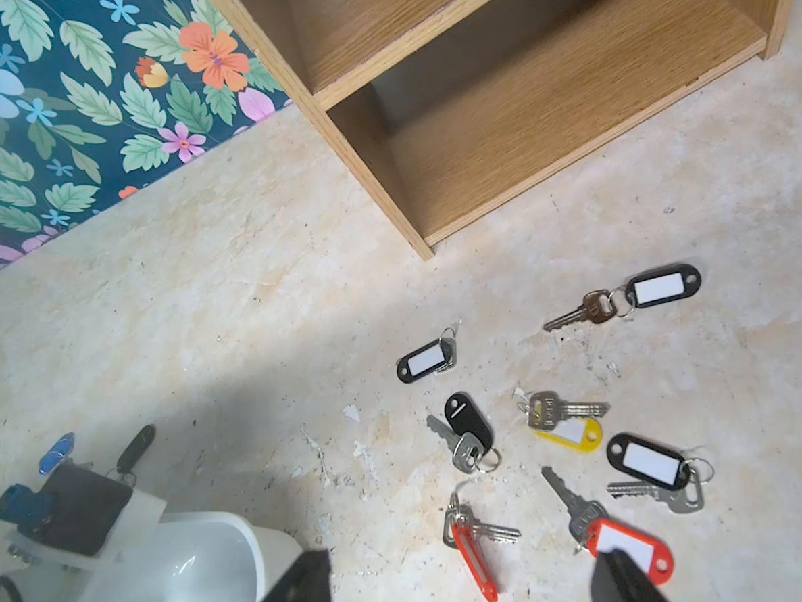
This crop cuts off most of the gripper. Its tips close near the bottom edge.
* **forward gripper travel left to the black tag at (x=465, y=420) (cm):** 20.3
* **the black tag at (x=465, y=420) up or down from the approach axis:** down
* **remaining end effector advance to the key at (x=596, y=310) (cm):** 23.3
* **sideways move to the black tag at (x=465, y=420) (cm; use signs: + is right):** 1.2
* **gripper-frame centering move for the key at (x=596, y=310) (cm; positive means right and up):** 10.5, -5.5
